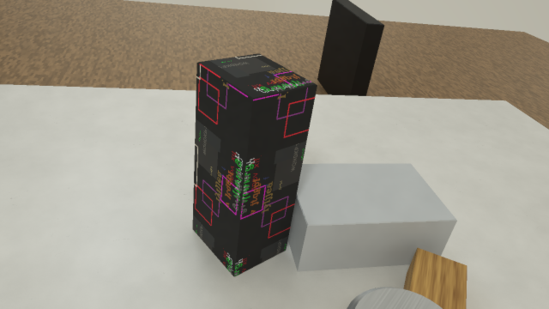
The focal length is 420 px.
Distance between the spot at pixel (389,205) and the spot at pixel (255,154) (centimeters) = 16.2
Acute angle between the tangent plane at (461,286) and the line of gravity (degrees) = 89
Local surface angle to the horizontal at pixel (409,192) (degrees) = 0
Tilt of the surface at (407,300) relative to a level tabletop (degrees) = 0
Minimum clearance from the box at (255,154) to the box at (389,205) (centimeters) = 0.5
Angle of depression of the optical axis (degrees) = 32
